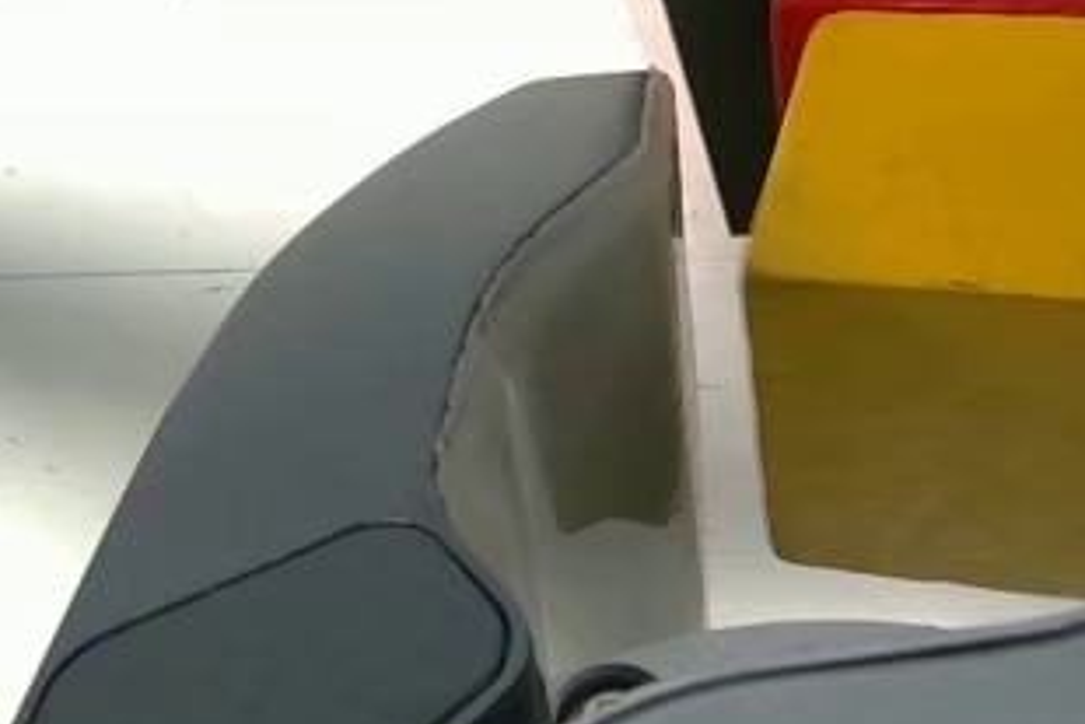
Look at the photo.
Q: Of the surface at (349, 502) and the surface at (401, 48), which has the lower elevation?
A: The surface at (401, 48) is lower.
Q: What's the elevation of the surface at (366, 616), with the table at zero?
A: It's 13 cm up.
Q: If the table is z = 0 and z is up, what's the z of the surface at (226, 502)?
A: It's 12 cm up.
